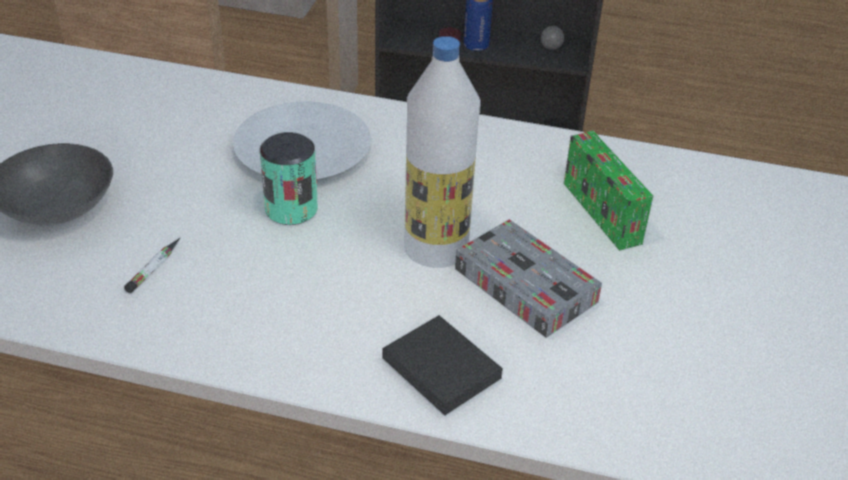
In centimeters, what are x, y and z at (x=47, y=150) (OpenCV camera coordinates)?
(-53.7, -12.8, 145.4)

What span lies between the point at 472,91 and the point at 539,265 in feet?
0.804

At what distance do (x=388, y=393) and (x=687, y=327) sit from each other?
39.0 centimetres

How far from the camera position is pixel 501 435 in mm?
1138

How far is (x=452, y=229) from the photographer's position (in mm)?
1309

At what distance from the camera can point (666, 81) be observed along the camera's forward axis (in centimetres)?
297.8

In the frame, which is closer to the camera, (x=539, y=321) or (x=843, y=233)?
(x=539, y=321)

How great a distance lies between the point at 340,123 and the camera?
1578mm

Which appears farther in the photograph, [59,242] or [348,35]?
[348,35]

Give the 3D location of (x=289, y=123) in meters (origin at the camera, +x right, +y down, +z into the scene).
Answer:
(-0.209, -0.181, 1.583)

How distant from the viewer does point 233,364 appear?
3.960 feet

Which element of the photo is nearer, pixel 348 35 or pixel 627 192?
pixel 627 192

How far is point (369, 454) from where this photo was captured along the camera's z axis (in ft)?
6.314

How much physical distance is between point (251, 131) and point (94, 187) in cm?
24.9

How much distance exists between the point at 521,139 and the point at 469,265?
0.338 m

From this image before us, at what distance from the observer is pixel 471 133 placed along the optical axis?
122.7 cm

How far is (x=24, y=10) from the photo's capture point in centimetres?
318.7
